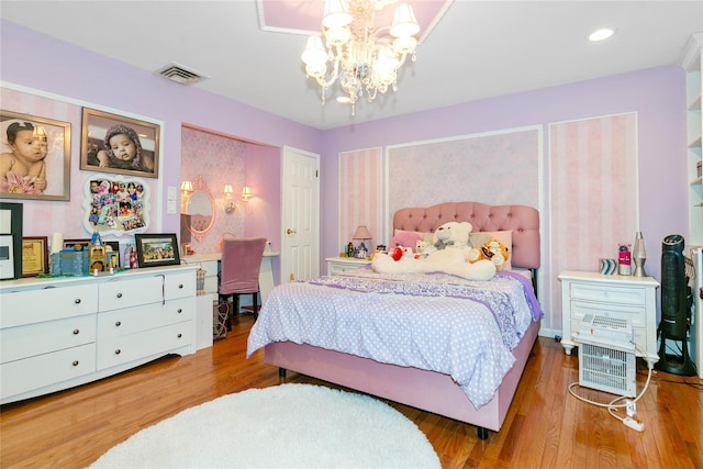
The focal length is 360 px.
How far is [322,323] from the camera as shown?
2260 mm

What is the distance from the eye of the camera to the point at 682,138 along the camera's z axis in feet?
10.0

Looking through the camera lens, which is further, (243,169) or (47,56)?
(243,169)

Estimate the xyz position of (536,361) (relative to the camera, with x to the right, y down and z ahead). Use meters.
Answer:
(1.54, 1.06, 2.99)

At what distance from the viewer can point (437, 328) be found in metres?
1.85

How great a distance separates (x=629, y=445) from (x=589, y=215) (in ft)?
7.27

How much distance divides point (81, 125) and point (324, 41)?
205 centimetres

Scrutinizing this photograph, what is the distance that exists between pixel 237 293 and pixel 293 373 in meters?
1.62

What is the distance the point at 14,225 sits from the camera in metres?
2.49

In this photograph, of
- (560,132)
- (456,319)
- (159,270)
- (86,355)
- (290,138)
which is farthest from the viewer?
(290,138)

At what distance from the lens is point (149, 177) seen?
3.31 meters

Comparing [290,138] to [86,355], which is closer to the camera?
[86,355]

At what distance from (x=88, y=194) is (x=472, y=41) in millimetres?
3276

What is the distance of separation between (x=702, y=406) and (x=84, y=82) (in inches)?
194

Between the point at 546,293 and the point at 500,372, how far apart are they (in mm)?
2282

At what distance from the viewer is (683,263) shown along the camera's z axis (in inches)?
106

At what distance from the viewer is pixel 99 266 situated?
2.74 metres

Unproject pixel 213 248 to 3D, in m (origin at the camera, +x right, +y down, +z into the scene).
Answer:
(-1.89, 0.20, 4.93)

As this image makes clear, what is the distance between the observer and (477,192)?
158 inches

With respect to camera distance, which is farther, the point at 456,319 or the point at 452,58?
the point at 452,58

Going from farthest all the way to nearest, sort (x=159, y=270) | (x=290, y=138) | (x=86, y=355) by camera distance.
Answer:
(x=290, y=138)
(x=159, y=270)
(x=86, y=355)

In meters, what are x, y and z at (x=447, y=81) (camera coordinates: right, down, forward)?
(0.94, -1.49, 3.51)

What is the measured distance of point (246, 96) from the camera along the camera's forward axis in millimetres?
3896
